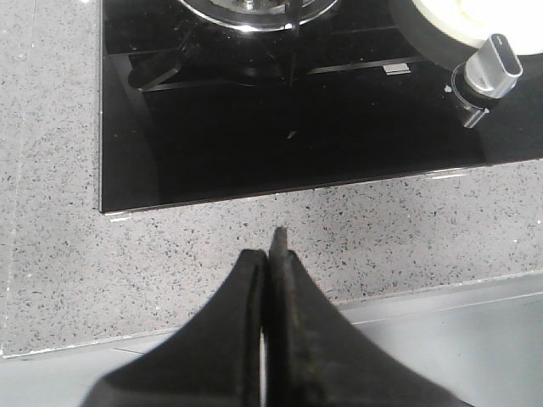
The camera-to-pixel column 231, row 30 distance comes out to 374 millimetres.
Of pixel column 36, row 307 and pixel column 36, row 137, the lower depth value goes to pixel column 36, row 307.
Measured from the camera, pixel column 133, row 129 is 330 millimetres away.
